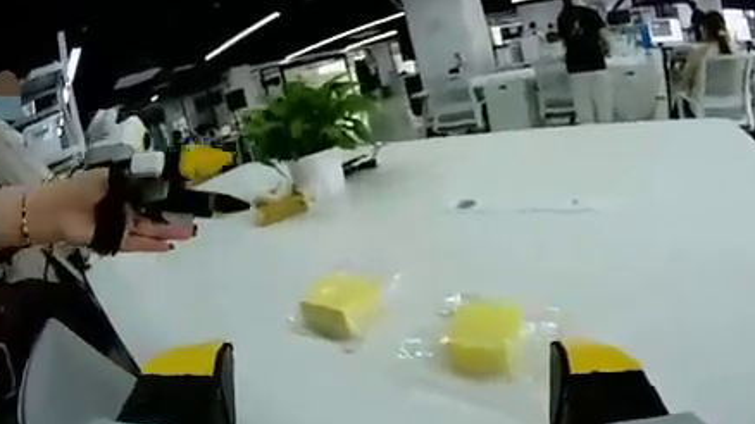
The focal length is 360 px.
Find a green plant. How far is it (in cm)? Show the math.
Location: (309, 119)
Opposite edges: (245, 131), (371, 103)
Apparent size = √((371 - 245)² + (131 - 103)²) = 129 px
Physical size ≈ 35.4 cm
Distance = focal length × physical size / apparent size = 360 × 35.4 / 129 = 98.8 cm
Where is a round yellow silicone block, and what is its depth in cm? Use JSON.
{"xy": [485, 330], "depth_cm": 31.4}
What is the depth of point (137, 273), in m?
0.779
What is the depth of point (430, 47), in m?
5.688
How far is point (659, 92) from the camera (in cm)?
245.7
